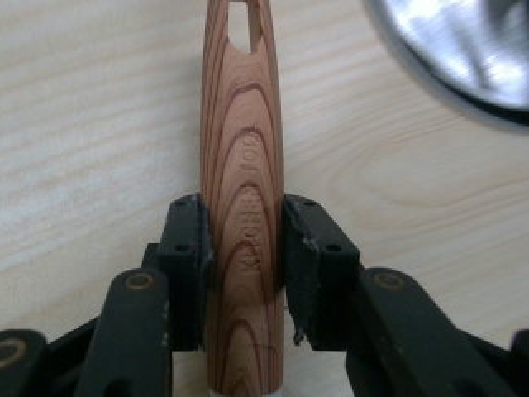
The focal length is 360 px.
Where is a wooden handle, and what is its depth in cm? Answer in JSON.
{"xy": [240, 114], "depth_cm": 9.2}
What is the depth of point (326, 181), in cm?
14.0
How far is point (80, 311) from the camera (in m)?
0.121
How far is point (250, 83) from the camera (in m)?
0.092
